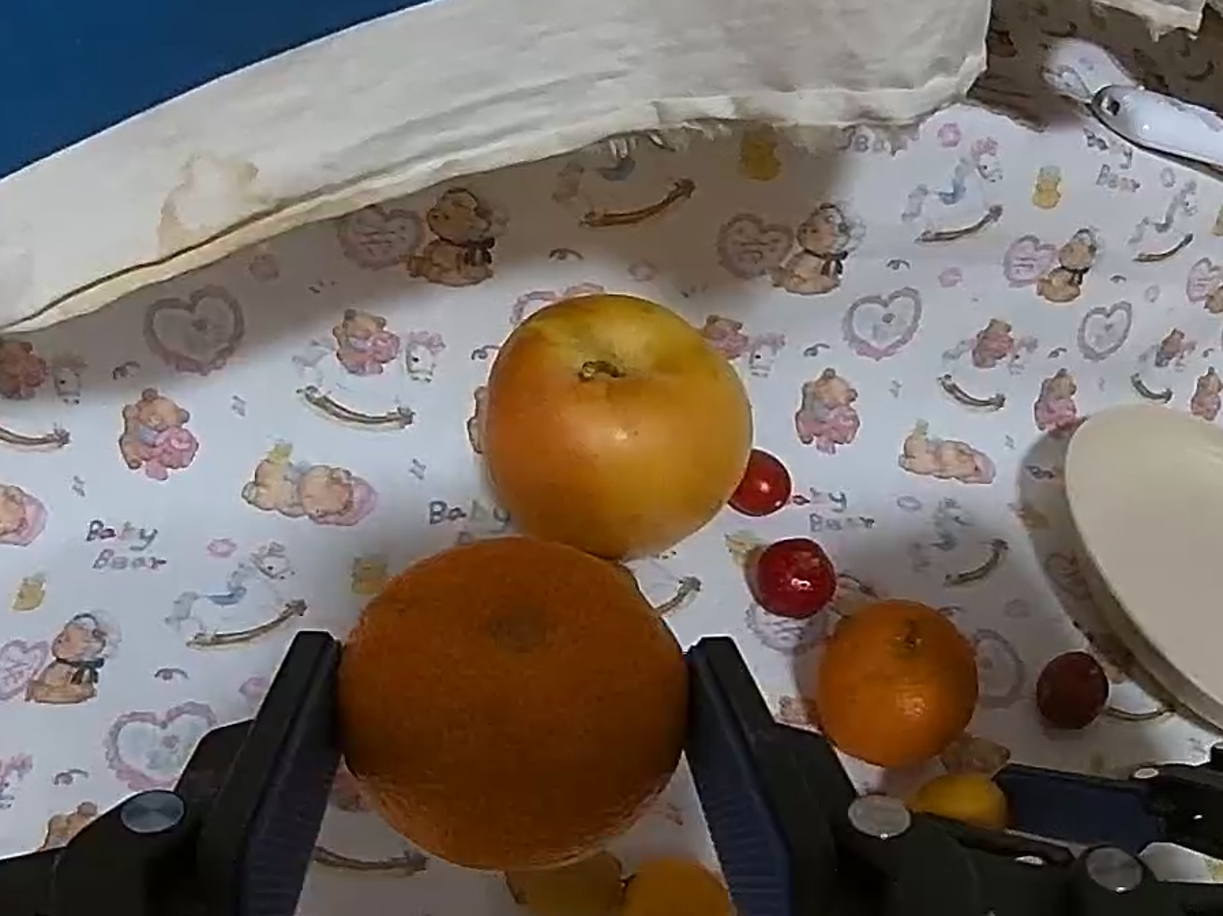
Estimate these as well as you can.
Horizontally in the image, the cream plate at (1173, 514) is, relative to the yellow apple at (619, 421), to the right.
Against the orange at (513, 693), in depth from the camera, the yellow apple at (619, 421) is farther.
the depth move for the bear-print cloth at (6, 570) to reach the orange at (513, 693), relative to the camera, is closer
